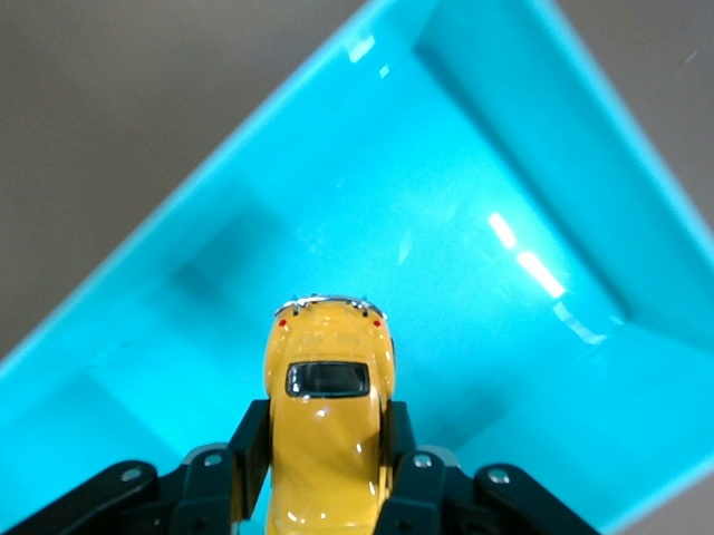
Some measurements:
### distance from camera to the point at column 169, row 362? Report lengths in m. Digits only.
0.283

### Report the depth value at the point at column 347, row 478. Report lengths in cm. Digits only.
14.1

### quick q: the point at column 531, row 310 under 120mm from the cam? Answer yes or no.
no

